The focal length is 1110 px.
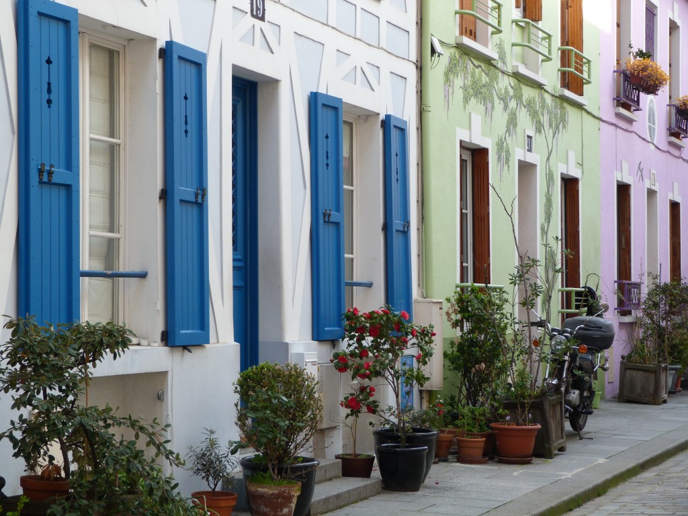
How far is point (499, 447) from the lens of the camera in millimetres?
9812

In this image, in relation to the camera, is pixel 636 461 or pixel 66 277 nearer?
pixel 66 277

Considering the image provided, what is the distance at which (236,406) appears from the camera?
24.0ft

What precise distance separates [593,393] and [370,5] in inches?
194

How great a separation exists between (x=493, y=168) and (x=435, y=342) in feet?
10.8

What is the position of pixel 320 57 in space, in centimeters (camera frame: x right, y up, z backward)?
(-19, 160, -884)

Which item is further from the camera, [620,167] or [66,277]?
[620,167]

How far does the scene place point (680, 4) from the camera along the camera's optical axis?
20469 mm

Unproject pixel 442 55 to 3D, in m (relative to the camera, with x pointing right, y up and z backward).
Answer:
(0.98, 2.01, -10.98)

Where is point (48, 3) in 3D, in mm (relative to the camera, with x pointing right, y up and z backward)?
(-1569, 1355, -5879)

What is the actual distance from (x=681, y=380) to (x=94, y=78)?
45.0ft

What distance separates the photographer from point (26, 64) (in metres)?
5.74

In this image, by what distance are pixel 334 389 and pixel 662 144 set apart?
12455 millimetres

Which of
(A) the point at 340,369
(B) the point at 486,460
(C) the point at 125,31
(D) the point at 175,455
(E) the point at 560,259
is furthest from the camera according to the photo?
(E) the point at 560,259

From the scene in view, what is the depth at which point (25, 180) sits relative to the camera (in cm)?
570

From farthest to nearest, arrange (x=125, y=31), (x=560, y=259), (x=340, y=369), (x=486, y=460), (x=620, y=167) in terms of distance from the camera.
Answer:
(x=620, y=167) > (x=560, y=259) > (x=486, y=460) > (x=340, y=369) > (x=125, y=31)

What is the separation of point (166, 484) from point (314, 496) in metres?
2.36

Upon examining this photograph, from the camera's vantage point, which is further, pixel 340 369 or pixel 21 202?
pixel 340 369

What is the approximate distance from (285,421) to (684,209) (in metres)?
15.9

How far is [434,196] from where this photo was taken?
35.5ft

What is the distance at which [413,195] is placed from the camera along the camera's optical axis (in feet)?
34.2

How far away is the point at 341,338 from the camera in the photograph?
8.74 metres

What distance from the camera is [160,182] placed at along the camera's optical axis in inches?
269
